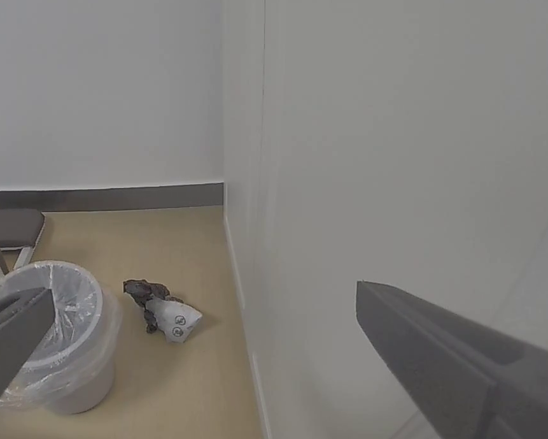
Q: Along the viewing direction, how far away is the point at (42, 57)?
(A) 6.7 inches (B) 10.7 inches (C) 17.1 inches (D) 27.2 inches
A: (D) 27.2 inches
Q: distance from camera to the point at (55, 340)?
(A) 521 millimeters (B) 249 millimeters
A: (A) 521 millimeters
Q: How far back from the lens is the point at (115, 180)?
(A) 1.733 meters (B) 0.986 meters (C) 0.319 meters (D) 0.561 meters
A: (B) 0.986 meters
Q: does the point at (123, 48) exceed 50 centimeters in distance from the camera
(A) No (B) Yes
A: (B) Yes
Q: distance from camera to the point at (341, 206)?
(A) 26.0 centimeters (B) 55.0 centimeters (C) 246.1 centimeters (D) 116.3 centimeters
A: (A) 26.0 centimeters
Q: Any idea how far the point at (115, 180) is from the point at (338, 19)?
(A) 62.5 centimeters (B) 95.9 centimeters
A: (B) 95.9 centimeters
